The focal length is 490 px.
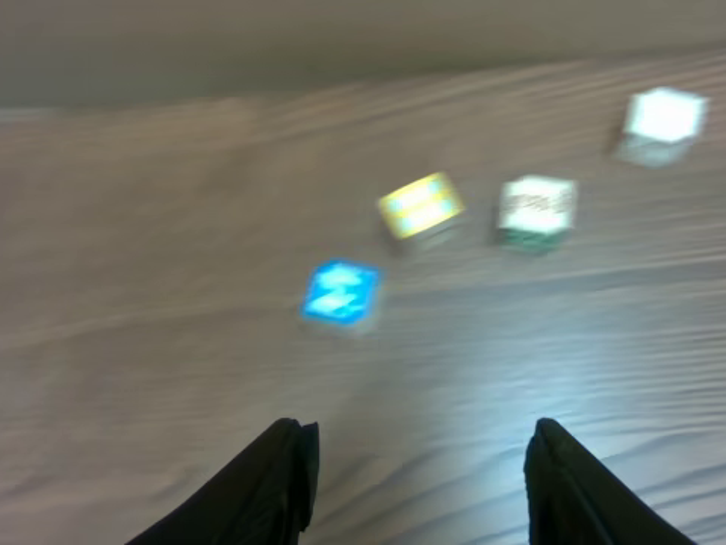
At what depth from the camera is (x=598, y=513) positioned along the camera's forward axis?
0.194ft

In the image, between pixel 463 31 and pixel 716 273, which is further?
pixel 463 31

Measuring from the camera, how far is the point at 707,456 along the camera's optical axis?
234 mm

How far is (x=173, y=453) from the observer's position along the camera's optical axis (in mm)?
277

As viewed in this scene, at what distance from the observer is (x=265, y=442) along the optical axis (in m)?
0.082

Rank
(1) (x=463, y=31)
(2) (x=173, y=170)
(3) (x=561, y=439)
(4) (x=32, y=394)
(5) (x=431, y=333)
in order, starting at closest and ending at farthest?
(3) (x=561, y=439)
(5) (x=431, y=333)
(4) (x=32, y=394)
(1) (x=463, y=31)
(2) (x=173, y=170)

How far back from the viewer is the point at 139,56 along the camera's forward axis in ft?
1.189

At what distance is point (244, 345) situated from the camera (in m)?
0.294

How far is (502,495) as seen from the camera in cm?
24.3

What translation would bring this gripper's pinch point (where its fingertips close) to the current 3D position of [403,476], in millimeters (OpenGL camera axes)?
(14, -72, -159)

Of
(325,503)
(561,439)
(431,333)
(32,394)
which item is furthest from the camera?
(32,394)

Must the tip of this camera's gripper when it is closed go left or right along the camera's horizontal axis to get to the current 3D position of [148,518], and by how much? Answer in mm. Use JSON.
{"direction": "left", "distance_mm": 119}

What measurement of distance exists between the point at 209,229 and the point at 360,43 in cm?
16.4

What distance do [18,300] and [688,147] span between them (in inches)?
17.33

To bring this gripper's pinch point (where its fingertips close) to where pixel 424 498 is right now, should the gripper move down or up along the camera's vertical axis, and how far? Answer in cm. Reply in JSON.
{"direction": "down", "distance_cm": 8.2}

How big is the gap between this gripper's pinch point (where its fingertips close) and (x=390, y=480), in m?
0.176

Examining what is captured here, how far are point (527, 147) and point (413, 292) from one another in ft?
0.410

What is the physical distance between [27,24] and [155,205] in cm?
14.4

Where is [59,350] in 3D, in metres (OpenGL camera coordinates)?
(-0.182, -0.047, -0.310)

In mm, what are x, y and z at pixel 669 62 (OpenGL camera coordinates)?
(215, 147, -326)

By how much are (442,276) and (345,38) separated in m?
0.179

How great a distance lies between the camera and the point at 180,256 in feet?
1.059

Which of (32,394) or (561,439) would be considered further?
(32,394)

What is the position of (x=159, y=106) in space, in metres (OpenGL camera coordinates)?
(-0.148, 0.122, -0.373)

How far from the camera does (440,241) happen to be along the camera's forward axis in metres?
0.299

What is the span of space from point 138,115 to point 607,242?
1.107ft

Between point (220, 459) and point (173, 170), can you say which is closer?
point (220, 459)
